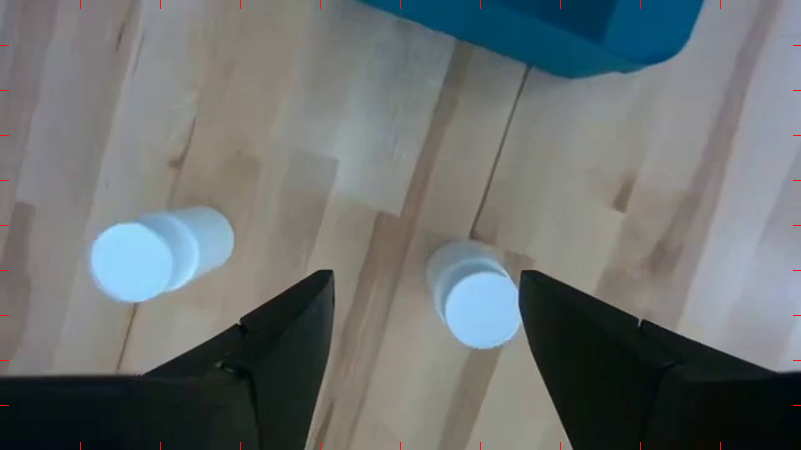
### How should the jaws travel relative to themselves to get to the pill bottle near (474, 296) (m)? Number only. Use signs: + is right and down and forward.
(0.023, 0.039, 0.064)

